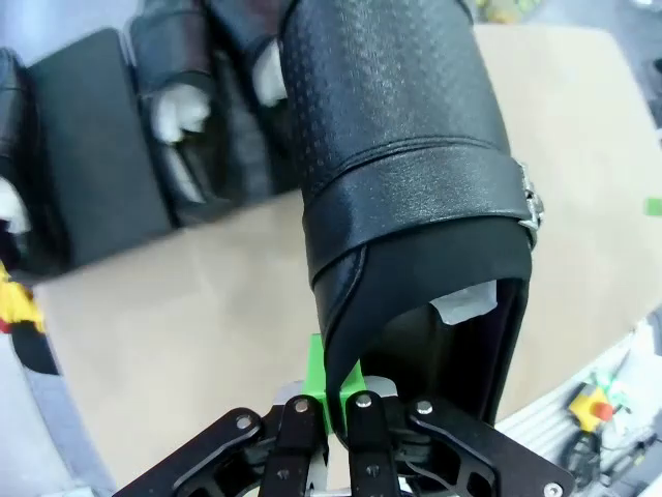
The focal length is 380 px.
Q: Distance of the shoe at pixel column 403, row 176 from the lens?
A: 9.9 cm
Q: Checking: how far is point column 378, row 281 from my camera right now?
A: 9.9 cm
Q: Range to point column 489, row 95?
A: 11.1 cm
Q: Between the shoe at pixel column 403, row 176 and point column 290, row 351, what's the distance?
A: 38.7 cm
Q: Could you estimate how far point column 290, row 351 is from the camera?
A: 45.2 cm
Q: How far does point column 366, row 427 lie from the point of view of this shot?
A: 9.1 cm
